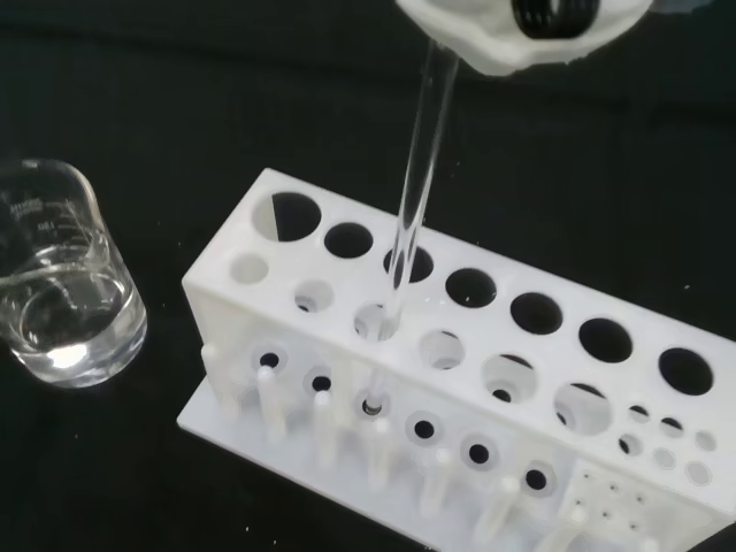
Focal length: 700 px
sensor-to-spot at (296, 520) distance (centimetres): 32.9
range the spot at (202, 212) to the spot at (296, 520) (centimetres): 19.5
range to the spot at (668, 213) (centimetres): 43.7
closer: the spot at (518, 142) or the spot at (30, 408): spot at (30, 408)
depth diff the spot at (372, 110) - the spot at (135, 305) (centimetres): 12.3
